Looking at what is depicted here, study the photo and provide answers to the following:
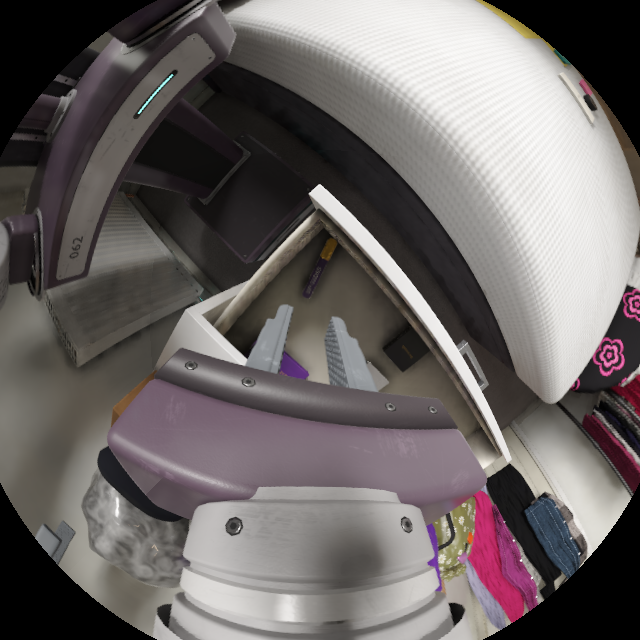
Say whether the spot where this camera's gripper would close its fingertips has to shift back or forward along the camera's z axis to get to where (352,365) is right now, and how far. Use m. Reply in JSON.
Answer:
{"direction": "back", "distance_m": 0.071}

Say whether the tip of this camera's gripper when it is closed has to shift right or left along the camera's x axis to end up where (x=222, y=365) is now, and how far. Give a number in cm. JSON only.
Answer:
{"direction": "left", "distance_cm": 2.4}

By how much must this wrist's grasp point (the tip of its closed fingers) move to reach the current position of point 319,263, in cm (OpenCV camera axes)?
(0.8, -9.5, 15.9)

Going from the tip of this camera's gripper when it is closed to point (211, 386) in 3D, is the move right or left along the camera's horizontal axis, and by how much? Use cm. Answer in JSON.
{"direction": "left", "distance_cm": 2.3}

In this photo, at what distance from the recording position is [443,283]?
0.861m

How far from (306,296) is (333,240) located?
0.104 m

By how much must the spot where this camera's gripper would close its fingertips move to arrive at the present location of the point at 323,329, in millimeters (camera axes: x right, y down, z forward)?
(16, 14, 213)

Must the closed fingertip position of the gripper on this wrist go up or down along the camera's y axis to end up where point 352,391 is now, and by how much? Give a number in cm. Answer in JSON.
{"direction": "down", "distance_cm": 2.3}

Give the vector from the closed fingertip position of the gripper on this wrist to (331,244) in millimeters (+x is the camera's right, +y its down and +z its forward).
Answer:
(28, -124, 146)

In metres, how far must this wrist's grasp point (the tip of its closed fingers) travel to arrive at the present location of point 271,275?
0.162

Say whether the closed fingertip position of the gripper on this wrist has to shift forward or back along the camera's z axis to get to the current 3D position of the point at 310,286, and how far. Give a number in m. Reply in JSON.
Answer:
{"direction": "forward", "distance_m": 0.171}

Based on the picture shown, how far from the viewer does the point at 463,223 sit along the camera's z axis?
37.0 cm

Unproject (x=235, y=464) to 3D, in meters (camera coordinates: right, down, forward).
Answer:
(-0.018, 0.031, 0.037)

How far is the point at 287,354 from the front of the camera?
413mm

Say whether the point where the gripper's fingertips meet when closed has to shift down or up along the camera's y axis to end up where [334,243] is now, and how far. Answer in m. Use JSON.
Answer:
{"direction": "up", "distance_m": 0.126}

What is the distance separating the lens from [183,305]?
2.381 feet

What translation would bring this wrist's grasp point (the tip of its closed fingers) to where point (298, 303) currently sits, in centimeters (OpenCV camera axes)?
(-2.9, -3.3, 19.9)

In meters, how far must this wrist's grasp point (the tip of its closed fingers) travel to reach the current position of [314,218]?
0.119
